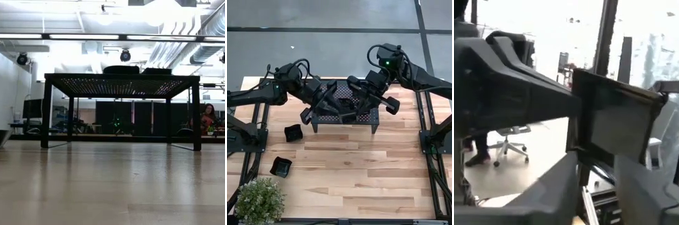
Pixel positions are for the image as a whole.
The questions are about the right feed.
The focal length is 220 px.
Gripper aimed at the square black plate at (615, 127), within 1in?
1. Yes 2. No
1.

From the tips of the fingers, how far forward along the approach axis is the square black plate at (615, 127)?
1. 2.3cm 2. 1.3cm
1.

